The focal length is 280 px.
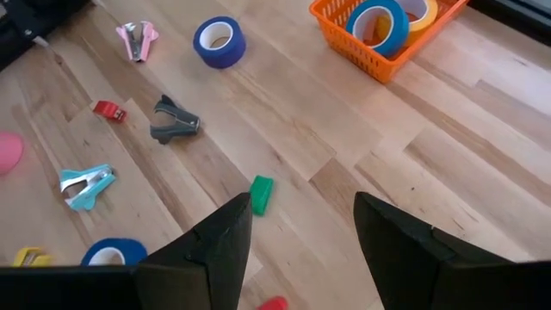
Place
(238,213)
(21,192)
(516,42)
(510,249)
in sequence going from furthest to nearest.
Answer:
(21,192) > (516,42) > (510,249) > (238,213)

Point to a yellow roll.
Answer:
(420, 9)

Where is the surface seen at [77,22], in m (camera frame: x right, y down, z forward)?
(-0.325, -0.212, 0.441)

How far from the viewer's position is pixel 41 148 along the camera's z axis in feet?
1.218

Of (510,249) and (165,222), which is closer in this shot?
(510,249)

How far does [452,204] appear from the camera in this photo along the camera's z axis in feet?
0.841

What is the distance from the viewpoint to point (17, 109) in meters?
0.403

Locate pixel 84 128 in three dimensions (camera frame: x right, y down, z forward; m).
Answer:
(-0.262, -0.036, 0.368)

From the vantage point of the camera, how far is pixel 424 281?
6.4cm

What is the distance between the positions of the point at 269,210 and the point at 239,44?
0.677ft

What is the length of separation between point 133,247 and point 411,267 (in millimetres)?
296

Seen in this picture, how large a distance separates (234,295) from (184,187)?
251mm

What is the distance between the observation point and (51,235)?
326 mm

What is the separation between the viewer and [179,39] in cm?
38.7

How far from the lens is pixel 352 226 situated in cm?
26.7

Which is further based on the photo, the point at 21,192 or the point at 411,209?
the point at 21,192

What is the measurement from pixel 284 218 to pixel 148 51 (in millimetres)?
305

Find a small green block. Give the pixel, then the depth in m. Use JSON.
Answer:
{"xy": [262, 193], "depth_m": 0.276}

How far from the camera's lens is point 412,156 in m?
0.277

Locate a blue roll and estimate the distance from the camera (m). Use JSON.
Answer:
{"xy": [384, 22], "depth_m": 0.288}
